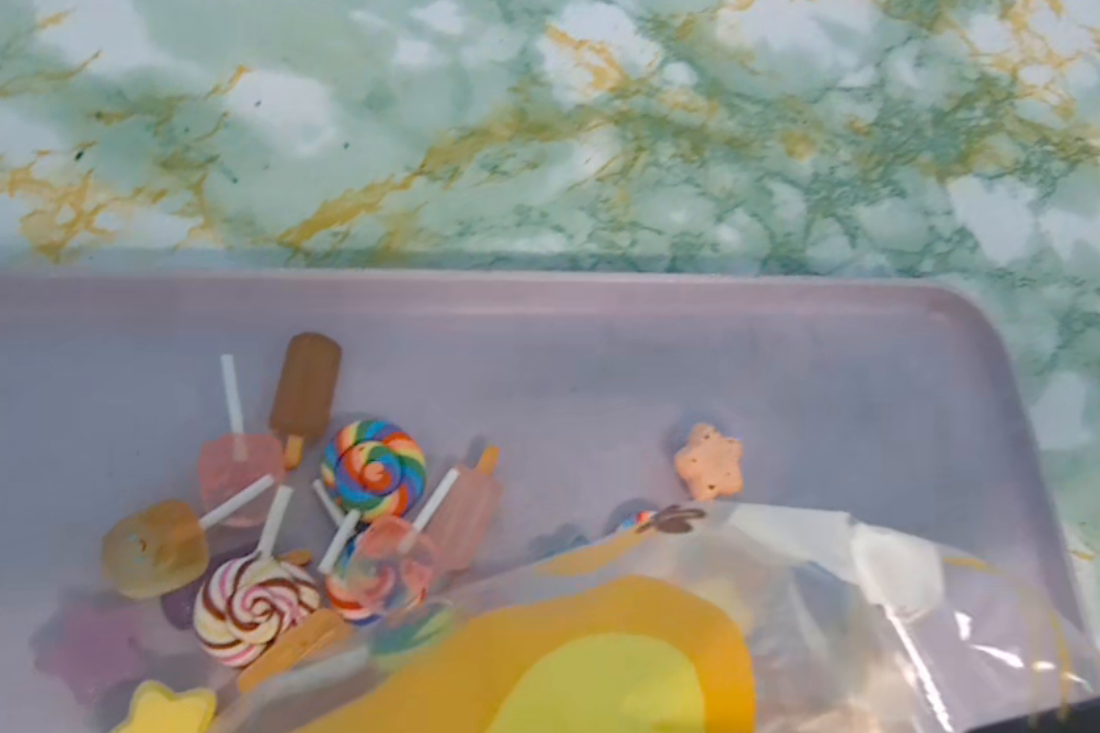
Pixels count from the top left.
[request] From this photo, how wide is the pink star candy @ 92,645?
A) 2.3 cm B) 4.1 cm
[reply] A
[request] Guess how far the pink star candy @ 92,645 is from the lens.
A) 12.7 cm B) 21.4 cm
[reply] B
